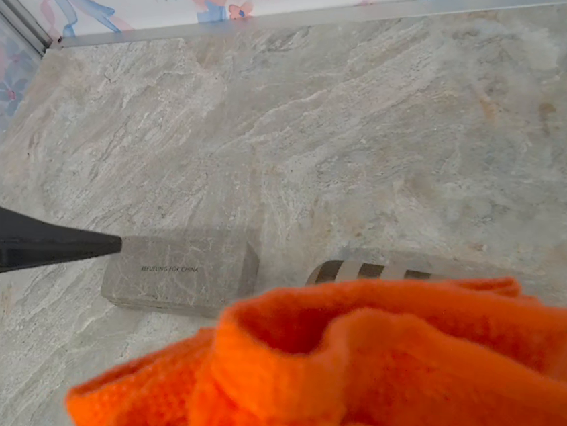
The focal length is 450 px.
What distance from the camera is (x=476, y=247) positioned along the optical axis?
0.373 meters

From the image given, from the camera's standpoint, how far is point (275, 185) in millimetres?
471

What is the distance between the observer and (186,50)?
0.625m

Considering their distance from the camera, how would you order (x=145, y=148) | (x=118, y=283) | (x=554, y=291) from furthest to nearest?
(x=145, y=148) → (x=118, y=283) → (x=554, y=291)

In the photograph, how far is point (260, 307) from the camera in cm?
8.3

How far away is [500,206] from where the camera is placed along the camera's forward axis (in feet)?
1.258

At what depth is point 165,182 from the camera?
529 millimetres

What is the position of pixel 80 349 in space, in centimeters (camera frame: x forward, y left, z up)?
(45.8, 22.5, -13.9)

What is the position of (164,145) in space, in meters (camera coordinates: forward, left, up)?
(0.559, 0.151, 0.075)

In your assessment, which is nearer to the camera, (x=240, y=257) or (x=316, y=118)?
(x=240, y=257)

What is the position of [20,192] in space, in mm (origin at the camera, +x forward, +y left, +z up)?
(626, 385, 28)

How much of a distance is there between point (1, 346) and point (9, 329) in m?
0.021

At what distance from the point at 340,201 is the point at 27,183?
46.8 cm

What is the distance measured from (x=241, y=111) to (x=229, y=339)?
48.5cm

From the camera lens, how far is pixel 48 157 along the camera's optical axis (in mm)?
638

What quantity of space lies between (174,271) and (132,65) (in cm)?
36.2

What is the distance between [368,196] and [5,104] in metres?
0.690

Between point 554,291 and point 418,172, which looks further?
point 418,172

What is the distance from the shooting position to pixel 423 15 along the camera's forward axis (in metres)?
0.513

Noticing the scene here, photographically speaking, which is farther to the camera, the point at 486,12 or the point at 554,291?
the point at 486,12

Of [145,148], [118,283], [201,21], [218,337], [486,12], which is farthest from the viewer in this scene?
[201,21]

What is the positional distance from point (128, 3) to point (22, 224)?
58.7cm

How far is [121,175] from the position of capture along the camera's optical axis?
0.562 metres
